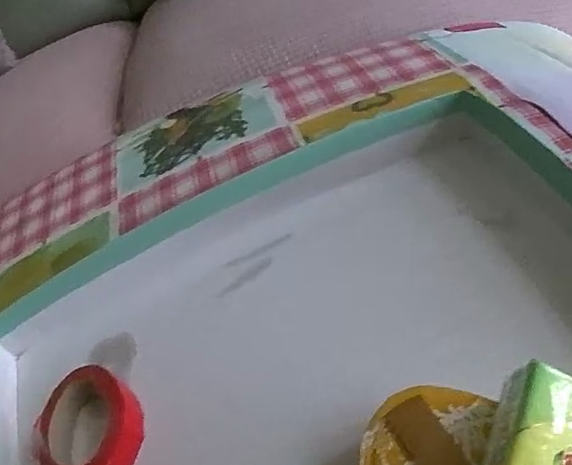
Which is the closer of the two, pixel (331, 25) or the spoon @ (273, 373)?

I'd need a view that shows the spoon, and this one doesn't.

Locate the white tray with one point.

(290, 310)

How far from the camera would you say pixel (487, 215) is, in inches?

8.7 inches.

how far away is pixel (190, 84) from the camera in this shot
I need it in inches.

18.1 inches or so.

